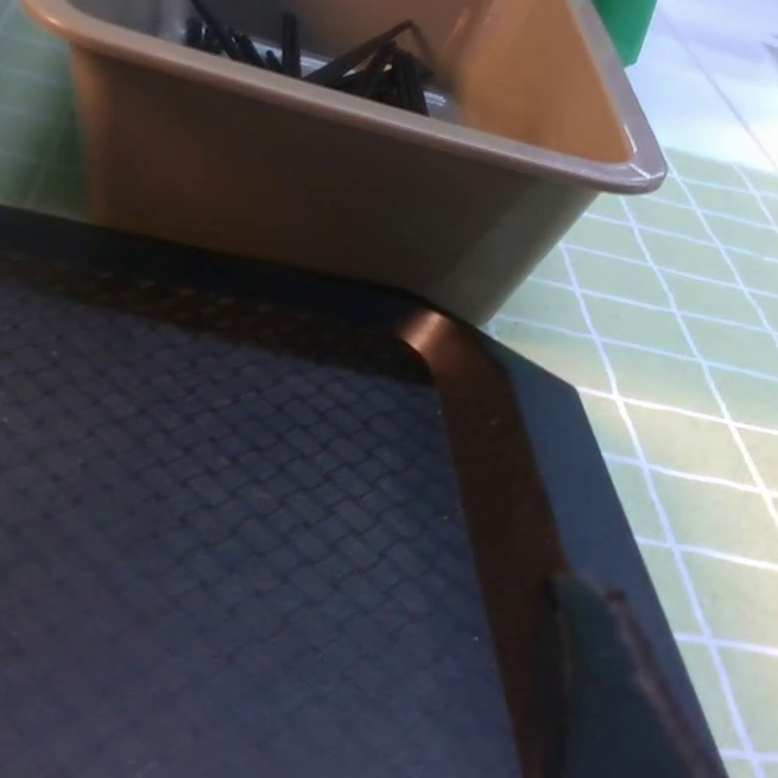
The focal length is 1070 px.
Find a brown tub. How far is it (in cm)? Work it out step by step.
Position in the image: (310, 172)
Endpoints: (81, 123), (646, 123)
Size in the image = 646 - 81 = 565 px
True size: about 20.5 cm
Depth = focal length * true size / size in the image = 1070 * 20.5 / 565 = 38.8 cm
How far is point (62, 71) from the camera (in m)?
0.516
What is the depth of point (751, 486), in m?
0.396
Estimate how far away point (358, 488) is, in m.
0.329
